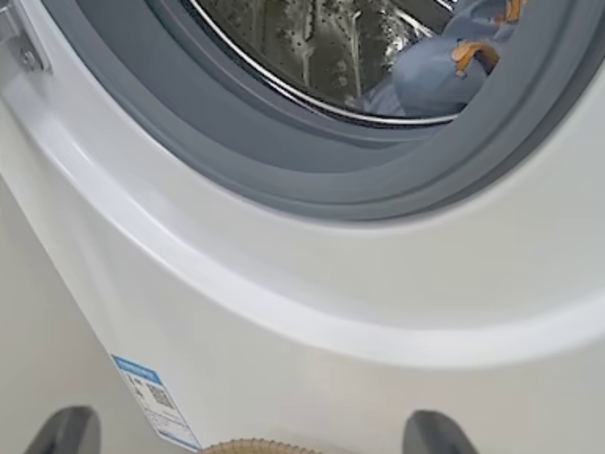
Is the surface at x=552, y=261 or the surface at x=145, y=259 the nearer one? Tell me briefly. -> The surface at x=552, y=261 is closer.
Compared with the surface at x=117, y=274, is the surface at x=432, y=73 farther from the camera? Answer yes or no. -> no
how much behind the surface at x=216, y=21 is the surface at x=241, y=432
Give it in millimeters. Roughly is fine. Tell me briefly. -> 97 mm farther.
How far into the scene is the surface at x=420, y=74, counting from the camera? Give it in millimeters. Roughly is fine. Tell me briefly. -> That's 410 mm.
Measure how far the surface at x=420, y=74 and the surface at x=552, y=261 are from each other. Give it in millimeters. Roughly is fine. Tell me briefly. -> Roughly 133 mm in a straight line.
